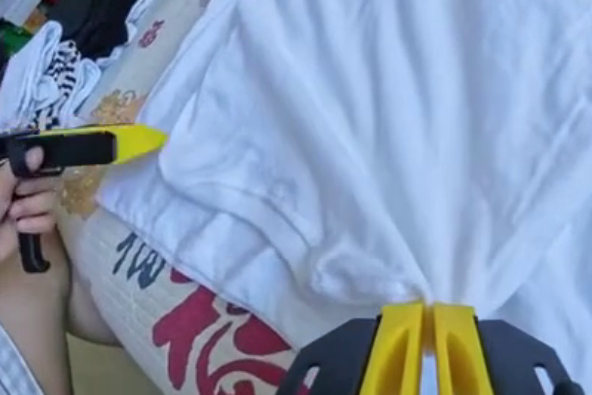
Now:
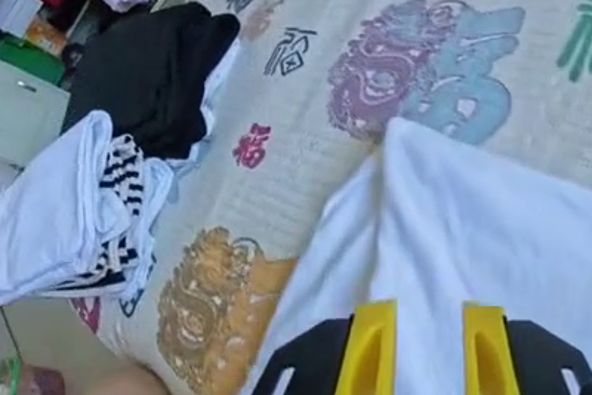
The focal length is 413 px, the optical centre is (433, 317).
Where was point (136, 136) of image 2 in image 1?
[77, 42]
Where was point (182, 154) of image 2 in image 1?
[106, 54]
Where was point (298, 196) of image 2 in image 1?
[166, 53]
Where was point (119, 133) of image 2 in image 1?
[64, 39]
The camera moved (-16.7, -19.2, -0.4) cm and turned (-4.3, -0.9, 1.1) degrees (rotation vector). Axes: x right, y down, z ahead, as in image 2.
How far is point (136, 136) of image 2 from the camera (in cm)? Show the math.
In image 1: (77, 42)
Lens distortion: too large to triangulate
Estimated depth ~ 32.6 cm
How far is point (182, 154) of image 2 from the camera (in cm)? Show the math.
In image 1: (106, 54)
Lens distortion: too large to triangulate
Estimated depth ~ 35.0 cm
